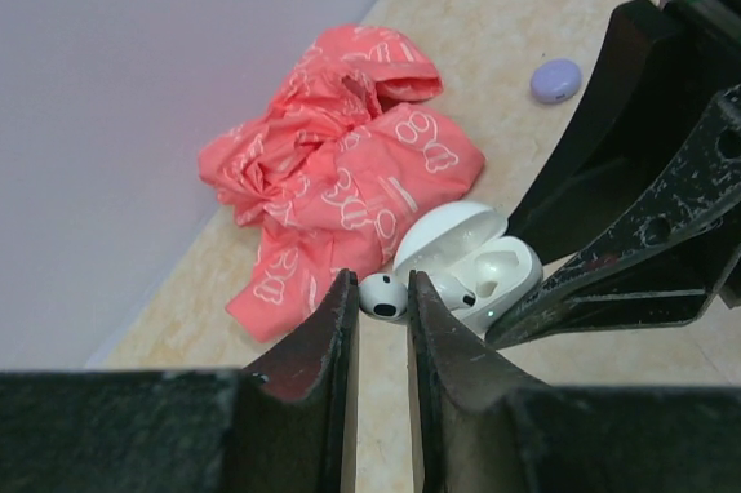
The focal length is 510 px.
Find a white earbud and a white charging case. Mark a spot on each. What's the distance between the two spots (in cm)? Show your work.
White earbud: pixel (384, 297), depth ≈ 14.0 cm
White charging case: pixel (458, 239), depth ≈ 18.1 cm
Difference across the image ≈ 3.1 cm
Depth difference = 18.1 − 14.0 = 4.1 cm
Total distance = √(difference across the image² + depth difference²) = √(3.1² + 4.1²) = 5.1 cm
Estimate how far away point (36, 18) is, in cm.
50.8
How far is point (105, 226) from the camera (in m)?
0.615
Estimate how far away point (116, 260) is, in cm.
63.7
